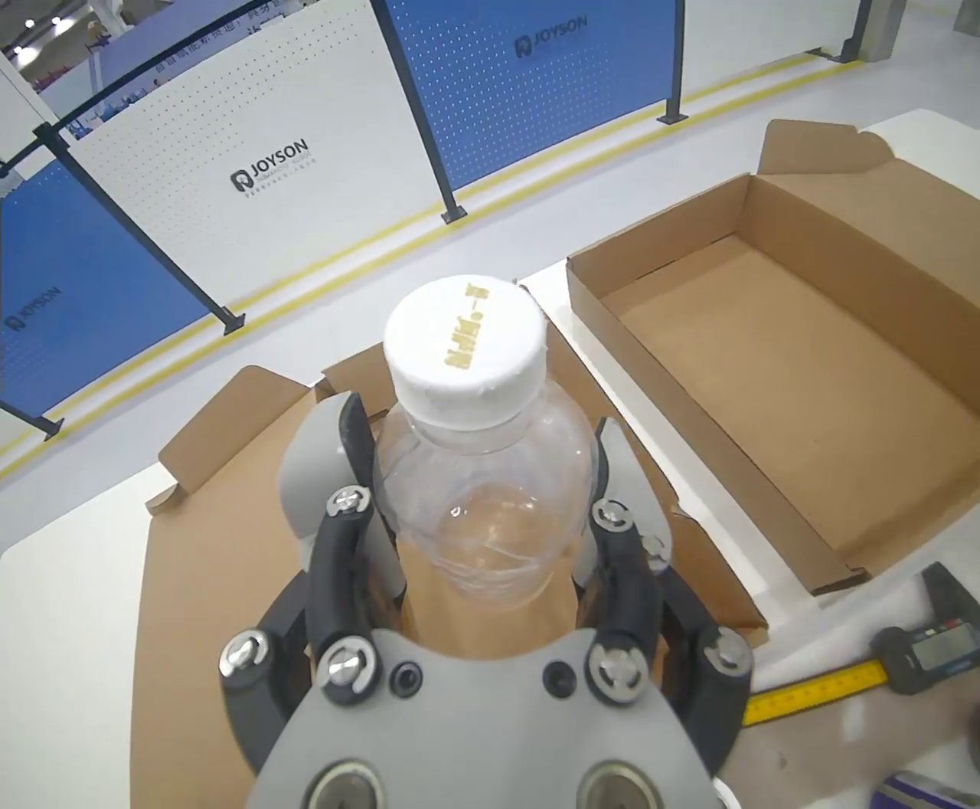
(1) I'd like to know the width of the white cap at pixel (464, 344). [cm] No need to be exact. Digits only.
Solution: 3
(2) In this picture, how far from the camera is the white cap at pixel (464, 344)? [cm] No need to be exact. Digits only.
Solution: 8
